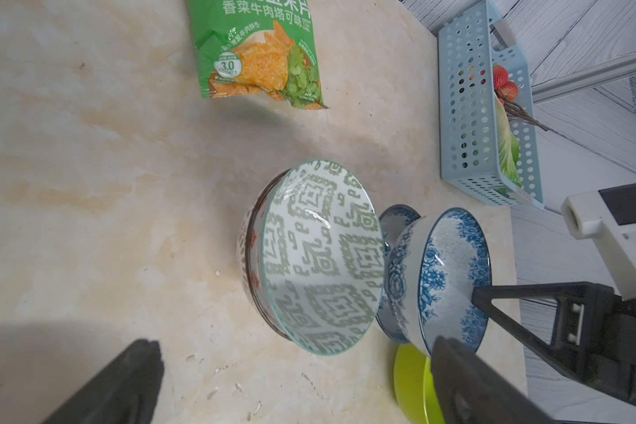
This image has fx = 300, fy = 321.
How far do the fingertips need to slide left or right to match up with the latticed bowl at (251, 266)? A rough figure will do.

I'd say 2 centimeters left.

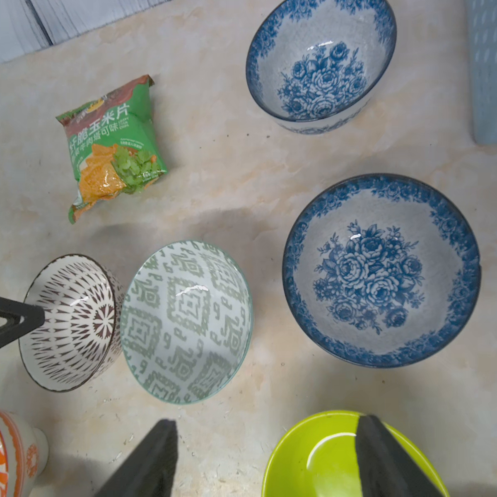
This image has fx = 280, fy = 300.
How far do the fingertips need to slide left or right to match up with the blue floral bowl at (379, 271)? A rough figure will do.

I'd say 9 centimeters right.

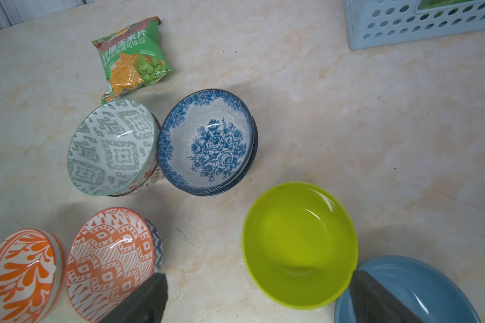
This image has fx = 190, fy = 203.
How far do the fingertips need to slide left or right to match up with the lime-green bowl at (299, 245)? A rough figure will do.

I'd say 5 centimeters right.

